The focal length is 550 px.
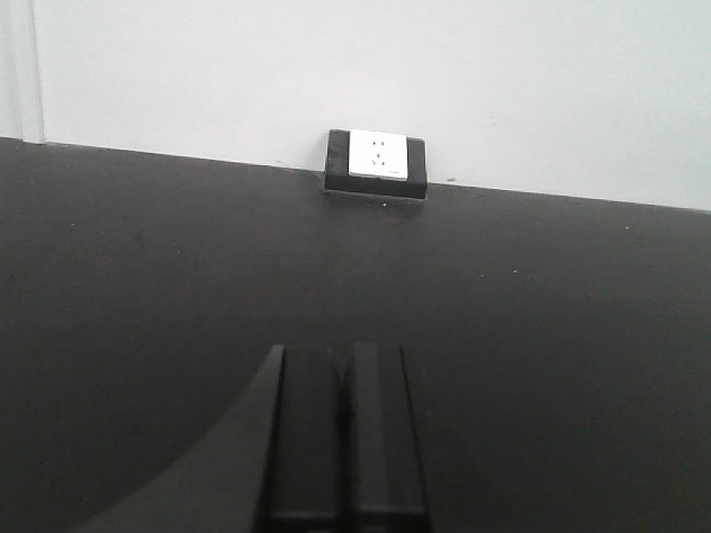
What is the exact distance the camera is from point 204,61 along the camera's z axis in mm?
774

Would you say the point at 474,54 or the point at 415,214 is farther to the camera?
the point at 474,54

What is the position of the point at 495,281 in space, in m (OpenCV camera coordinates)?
(0.145, 0.016, 0.580)

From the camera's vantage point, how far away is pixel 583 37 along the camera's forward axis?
31.04 inches

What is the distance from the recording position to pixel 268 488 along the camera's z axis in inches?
3.02

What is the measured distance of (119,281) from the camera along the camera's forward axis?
1.568ft

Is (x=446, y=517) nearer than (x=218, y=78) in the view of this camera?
Yes

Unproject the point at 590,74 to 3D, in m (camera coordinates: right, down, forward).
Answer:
(0.343, -0.281, 0.814)

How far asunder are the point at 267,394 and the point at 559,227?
72.2 centimetres

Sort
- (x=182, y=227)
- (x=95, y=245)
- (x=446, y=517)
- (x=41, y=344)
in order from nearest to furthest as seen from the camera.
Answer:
(x=446, y=517) → (x=41, y=344) → (x=95, y=245) → (x=182, y=227)

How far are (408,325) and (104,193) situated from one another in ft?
1.349

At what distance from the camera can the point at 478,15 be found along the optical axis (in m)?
0.766

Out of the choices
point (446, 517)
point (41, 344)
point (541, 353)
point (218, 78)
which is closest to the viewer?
point (446, 517)

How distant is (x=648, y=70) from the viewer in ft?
2.674

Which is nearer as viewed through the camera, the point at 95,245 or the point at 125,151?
the point at 95,245

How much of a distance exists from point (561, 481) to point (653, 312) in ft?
0.975

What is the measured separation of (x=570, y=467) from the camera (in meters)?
0.354

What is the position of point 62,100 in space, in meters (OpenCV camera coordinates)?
(-0.423, -0.240, 0.788)

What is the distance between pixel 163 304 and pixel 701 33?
820 millimetres

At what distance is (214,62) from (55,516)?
25.71 inches

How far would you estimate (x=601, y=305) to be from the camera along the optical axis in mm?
566

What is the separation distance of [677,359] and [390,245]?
294 mm

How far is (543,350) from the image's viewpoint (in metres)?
0.474
